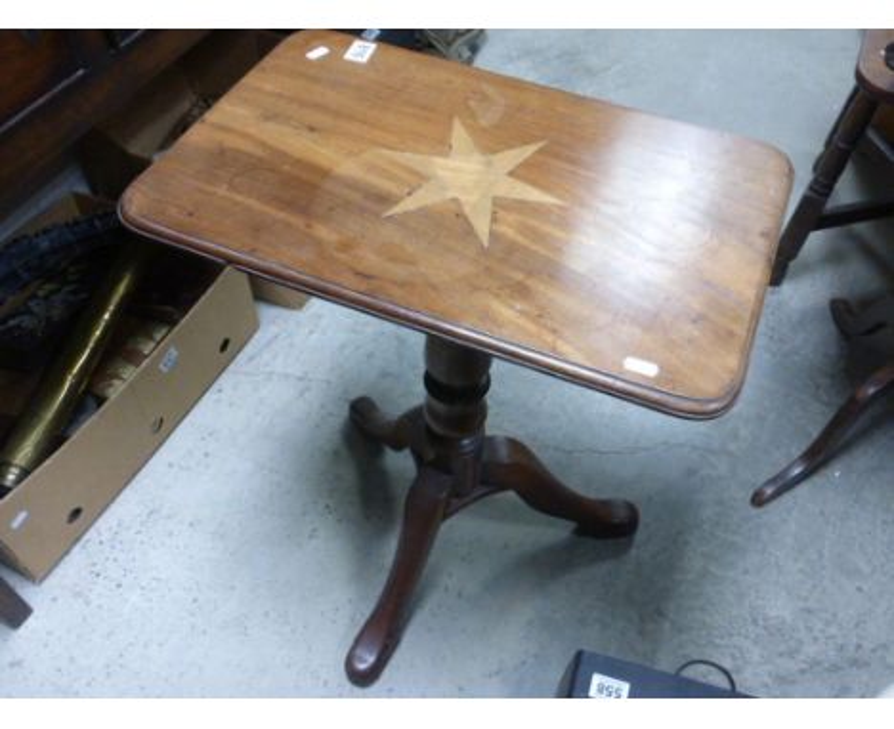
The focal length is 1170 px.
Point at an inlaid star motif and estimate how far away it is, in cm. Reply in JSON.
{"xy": [470, 180], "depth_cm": 116.0}
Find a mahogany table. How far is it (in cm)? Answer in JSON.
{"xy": [482, 254], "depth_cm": 109.8}
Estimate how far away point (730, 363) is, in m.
1.035
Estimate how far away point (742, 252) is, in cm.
111.3
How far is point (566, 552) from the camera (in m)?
1.601
